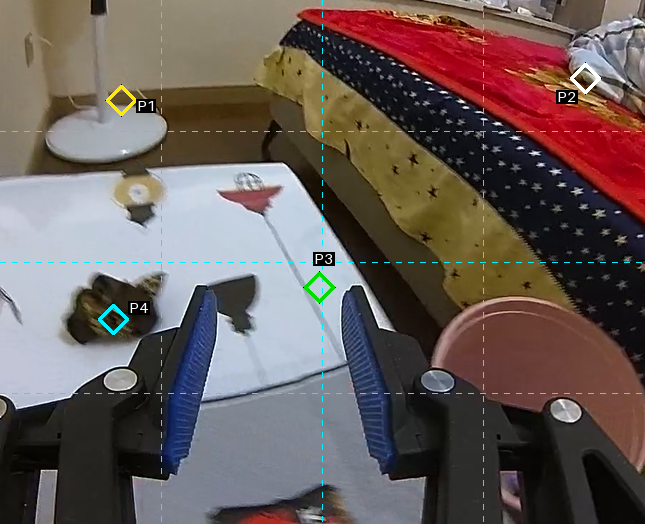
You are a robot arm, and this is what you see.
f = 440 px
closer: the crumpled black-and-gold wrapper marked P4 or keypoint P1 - The crumpled black-and-gold wrapper marked P4
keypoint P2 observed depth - 84.7 cm
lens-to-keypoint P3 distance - 41.8 cm
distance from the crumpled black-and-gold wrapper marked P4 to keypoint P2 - 106.5 cm
